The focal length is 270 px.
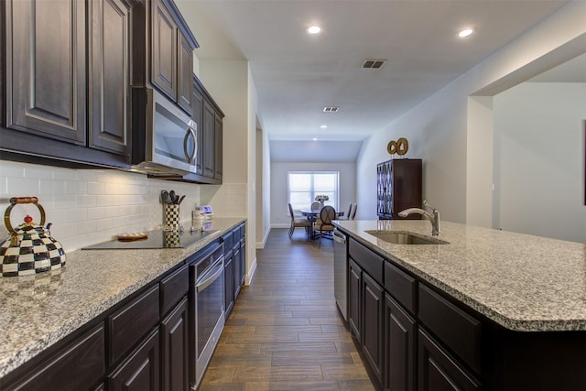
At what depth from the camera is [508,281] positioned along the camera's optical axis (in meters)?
0.89

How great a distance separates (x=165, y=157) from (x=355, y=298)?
162 cm

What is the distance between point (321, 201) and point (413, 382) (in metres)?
7.26

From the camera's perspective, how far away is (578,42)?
2424 millimetres

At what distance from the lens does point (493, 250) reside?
4.49 ft

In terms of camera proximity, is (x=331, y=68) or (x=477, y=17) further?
(x=331, y=68)

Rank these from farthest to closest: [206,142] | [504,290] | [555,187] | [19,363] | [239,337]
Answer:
[555,187], [206,142], [239,337], [504,290], [19,363]

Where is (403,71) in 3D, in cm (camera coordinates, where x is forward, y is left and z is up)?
(381, -153, 172)

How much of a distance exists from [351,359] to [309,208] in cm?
775

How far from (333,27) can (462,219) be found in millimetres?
3040

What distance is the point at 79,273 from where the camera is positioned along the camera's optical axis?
40.7 inches

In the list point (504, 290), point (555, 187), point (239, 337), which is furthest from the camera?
point (555, 187)

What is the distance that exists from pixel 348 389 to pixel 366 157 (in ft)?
24.0

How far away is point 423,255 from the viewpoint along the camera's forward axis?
127cm

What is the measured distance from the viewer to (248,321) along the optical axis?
248 centimetres

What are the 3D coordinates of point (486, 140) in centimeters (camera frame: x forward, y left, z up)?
(376, -265, 75)

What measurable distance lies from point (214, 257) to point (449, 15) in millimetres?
2978

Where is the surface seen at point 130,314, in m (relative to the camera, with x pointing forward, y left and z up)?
(0.92, 0.54, -0.40)

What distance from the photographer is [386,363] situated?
1.42 m

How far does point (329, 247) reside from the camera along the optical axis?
5.89 meters

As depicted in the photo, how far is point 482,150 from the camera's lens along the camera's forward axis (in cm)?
376

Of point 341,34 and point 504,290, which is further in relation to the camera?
point 341,34

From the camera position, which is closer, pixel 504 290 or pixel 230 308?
pixel 504 290
